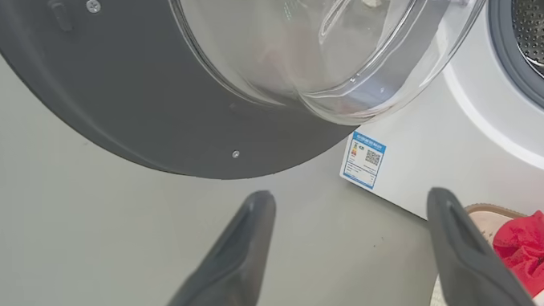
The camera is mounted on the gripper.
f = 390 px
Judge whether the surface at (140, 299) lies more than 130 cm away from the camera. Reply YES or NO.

NO

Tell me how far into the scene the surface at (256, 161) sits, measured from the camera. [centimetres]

40.4

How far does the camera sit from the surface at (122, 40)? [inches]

10.1

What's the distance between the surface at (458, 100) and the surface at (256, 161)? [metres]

0.328

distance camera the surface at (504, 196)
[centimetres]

56.1

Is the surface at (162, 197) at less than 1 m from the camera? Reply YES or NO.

YES

